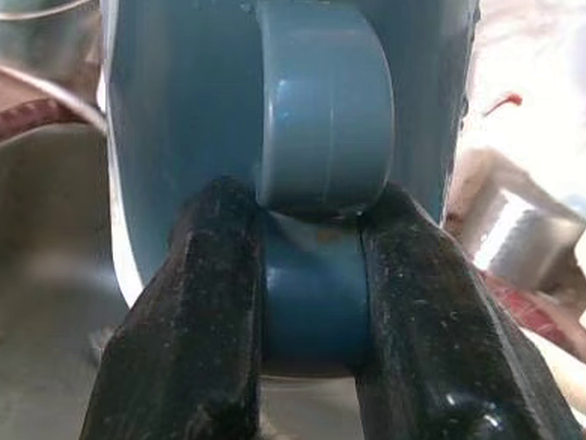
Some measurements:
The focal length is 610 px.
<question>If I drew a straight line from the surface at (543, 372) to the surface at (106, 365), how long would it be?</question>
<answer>around 4.5 cm</answer>
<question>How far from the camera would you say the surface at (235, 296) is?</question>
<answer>around 6.8 cm</answer>
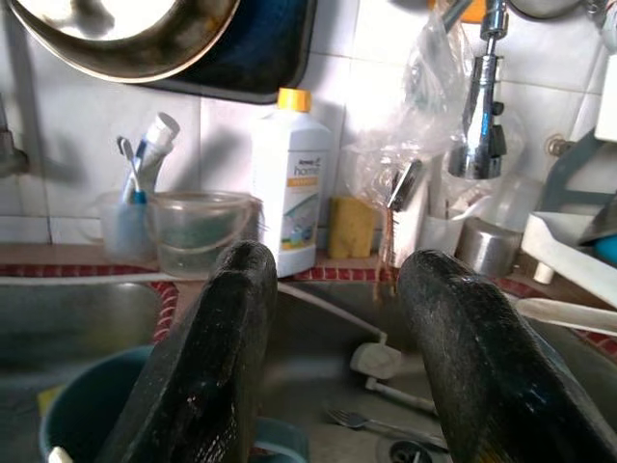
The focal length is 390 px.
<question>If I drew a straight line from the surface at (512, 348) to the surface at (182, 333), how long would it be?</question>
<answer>around 5.3 cm</answer>
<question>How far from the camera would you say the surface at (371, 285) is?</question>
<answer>around 55.0 cm</answer>
